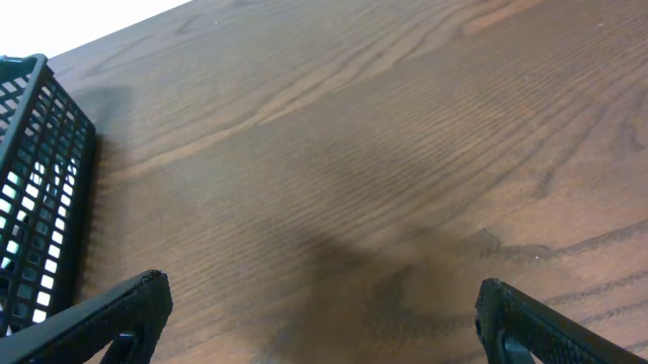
Forward gap along the gripper's axis between gripper tips and the black basket at [46, 126]? Round it. Answer: 20 centimeters
How far is the black basket at [46, 126] laterally from where the fingertips are? Round it. Answer: 23 centimeters left
